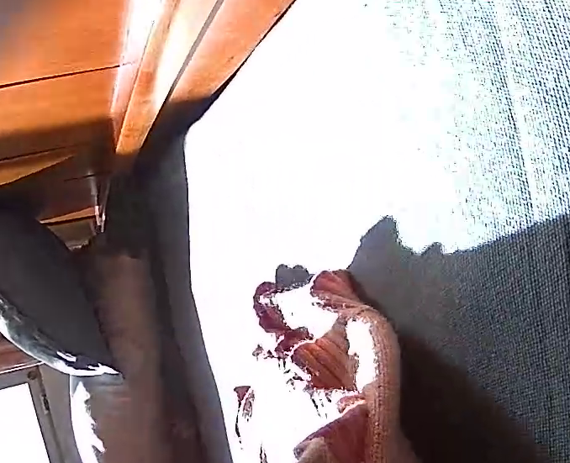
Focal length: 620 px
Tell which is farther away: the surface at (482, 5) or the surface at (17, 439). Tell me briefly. The farther one is the surface at (17, 439).
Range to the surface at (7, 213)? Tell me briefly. The surface at (7, 213) sits about 957 millimetres away.
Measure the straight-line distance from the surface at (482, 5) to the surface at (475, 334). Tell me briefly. Roughly 99 millimetres in a straight line.
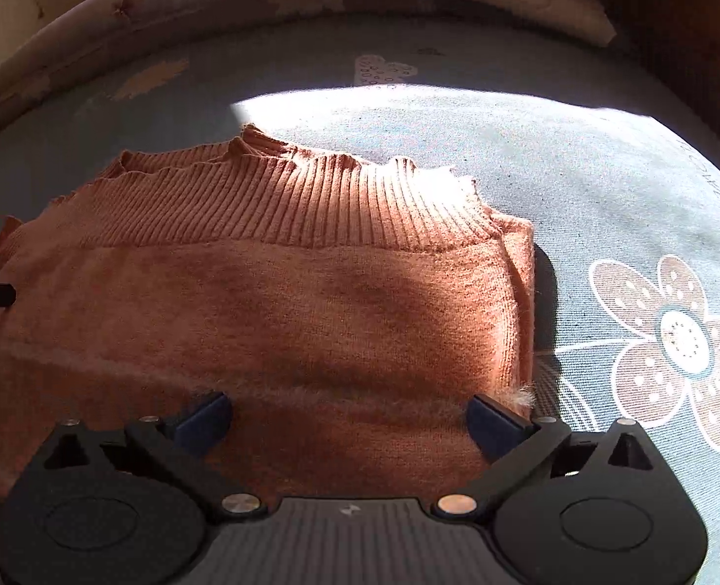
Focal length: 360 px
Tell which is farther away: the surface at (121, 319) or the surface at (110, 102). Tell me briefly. The farther one is the surface at (110, 102).
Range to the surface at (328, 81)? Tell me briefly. The surface at (328, 81) sits about 342 millimetres away.
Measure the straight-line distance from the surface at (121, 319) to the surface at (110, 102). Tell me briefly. Roughly 482 millimetres in a straight line.
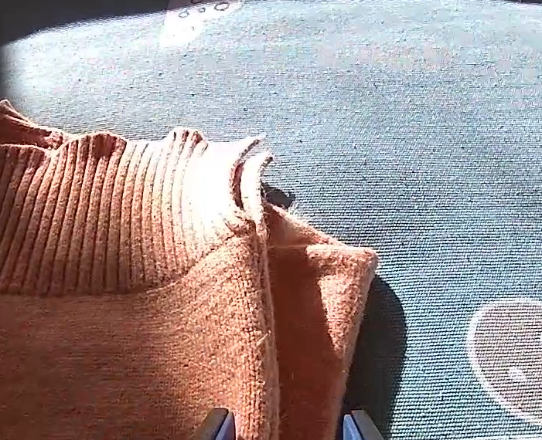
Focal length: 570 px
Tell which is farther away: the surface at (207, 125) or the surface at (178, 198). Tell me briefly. The farther one is the surface at (207, 125).
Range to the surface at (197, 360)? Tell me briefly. The surface at (197, 360) sits about 178 millimetres away.
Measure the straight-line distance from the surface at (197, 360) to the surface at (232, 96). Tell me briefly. Roughly 169 millimetres in a straight line.
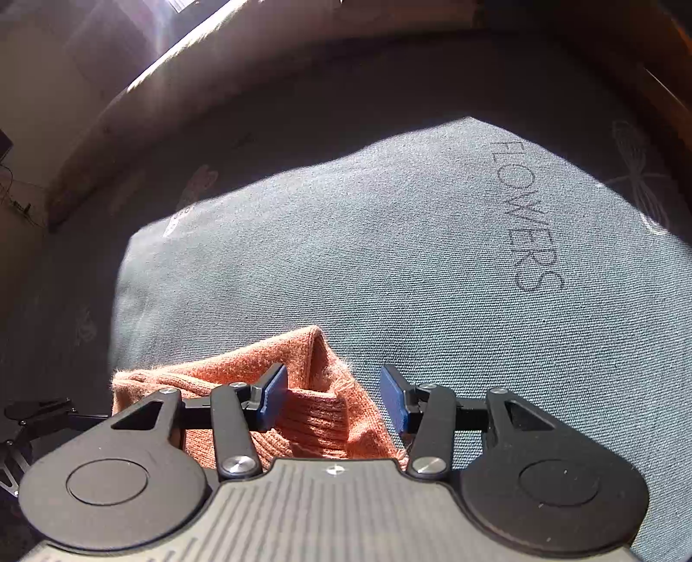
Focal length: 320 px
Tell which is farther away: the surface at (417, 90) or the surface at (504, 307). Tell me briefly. The farther one is the surface at (417, 90).
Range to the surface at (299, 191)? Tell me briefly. The surface at (299, 191) sits about 247 millimetres away.
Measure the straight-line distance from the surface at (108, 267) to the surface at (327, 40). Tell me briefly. Roughly 499 millimetres in a straight line.
